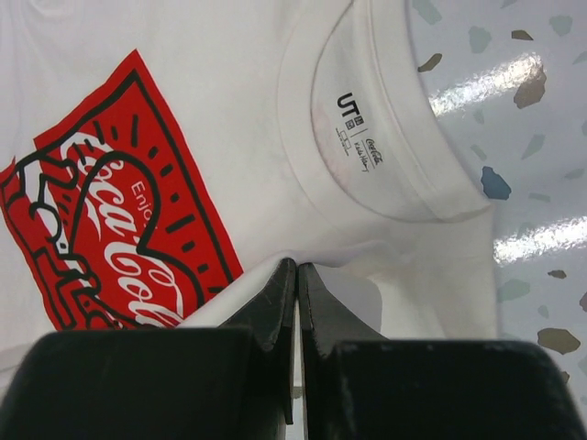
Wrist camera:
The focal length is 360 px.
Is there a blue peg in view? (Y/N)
N

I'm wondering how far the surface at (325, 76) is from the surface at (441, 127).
Close to 78mm.

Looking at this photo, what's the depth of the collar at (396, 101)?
Roughly 214mm from the viewpoint.

